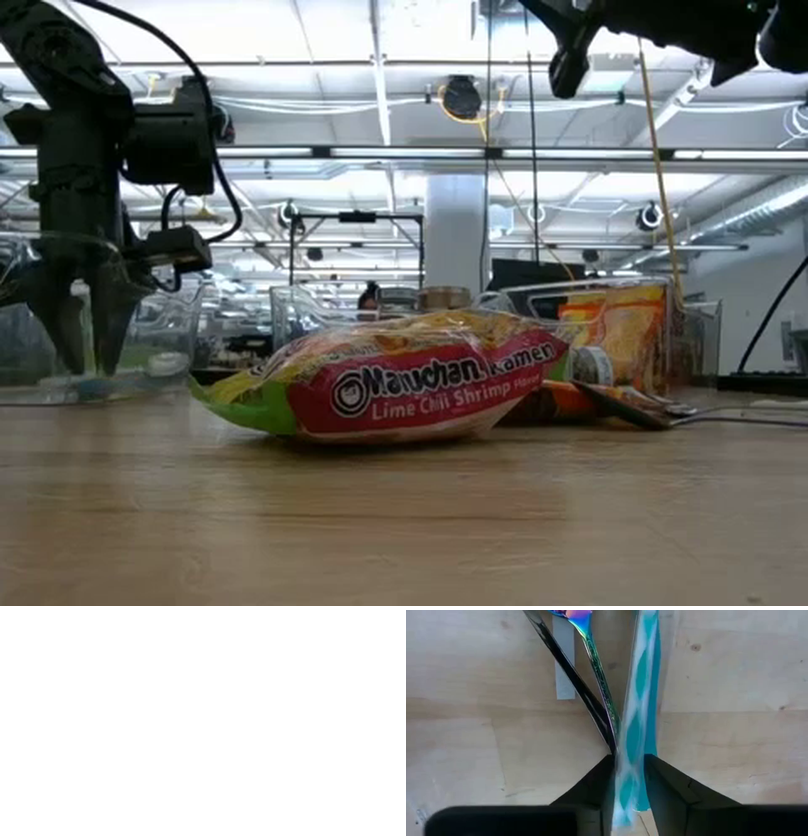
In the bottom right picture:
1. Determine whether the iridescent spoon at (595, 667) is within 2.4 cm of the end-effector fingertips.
no
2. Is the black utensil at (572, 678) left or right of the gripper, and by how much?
My estimate is 2.7 cm to the left.
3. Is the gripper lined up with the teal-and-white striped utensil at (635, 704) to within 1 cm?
no
